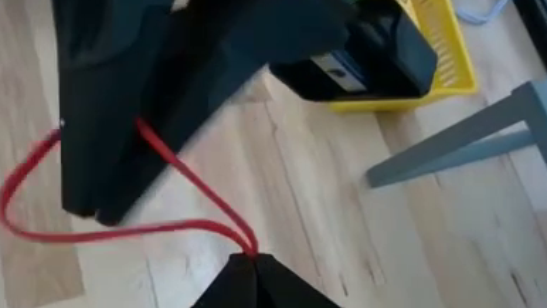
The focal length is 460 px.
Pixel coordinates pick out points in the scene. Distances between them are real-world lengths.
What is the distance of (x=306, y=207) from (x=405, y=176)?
0.097 metres

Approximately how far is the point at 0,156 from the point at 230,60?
235 millimetres

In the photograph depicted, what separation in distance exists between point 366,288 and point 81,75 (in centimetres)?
29.9

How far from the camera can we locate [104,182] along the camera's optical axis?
0.103m

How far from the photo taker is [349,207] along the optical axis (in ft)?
1.219

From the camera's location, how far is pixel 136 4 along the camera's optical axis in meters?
0.099

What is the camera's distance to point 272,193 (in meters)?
0.349

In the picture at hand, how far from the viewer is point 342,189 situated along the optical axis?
1.231 ft

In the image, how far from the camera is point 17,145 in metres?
0.287

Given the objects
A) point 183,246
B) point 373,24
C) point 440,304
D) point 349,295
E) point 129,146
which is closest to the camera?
point 129,146

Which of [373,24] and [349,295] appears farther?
[349,295]

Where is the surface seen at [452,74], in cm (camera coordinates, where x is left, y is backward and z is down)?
(-14.2, -39.8, -6.3)

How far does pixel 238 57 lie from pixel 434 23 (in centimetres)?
34.5

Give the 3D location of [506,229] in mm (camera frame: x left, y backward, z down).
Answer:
(-202, -428, 67)

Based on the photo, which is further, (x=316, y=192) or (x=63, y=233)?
(x=316, y=192)

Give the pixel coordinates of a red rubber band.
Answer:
(126, 232)

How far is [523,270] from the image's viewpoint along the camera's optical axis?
419 millimetres

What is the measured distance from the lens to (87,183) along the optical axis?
0.330 ft
